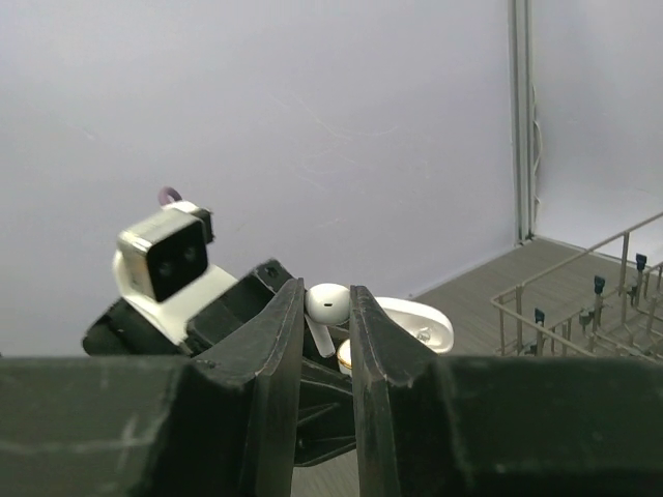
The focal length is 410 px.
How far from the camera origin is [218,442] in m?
0.051

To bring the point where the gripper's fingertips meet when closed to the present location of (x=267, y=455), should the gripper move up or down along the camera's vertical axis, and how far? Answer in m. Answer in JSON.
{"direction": "down", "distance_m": 0.022}

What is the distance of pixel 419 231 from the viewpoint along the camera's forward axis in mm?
804

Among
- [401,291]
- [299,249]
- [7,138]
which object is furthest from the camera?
[401,291]

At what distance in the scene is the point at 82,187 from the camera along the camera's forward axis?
1.788 ft

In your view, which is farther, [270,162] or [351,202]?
[351,202]

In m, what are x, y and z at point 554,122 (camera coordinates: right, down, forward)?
(0.436, -0.247, 0.791)

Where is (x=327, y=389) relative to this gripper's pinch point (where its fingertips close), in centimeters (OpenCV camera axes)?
(0.0, 5.1, 4.7)

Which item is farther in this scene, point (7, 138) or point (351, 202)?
point (351, 202)

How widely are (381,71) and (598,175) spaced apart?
0.450m

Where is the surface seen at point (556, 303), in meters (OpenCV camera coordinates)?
(0.361, 0.090, 0.649)

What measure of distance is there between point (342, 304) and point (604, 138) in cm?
77.7

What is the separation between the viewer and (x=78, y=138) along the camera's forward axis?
1.727 feet

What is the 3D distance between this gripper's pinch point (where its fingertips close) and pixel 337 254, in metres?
0.592

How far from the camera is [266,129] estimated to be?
62.5 centimetres

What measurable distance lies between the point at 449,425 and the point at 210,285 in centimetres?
22.7

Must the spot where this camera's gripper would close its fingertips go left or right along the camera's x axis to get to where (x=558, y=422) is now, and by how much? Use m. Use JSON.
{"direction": "right", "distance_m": 0.020}

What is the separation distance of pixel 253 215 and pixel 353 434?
494mm

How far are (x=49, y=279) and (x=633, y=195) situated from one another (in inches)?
37.28

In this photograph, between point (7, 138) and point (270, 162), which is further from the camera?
point (270, 162)

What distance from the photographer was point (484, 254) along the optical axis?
2.948 ft

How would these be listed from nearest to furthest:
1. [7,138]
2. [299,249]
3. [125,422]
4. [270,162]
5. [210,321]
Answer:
[125,422], [210,321], [7,138], [270,162], [299,249]

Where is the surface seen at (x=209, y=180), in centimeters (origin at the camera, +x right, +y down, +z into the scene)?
(-18.6, -10.2, 61.2)

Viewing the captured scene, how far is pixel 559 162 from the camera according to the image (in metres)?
0.813

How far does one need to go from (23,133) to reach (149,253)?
439 millimetres

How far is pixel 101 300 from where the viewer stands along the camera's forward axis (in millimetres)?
597

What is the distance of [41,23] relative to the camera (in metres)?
0.479
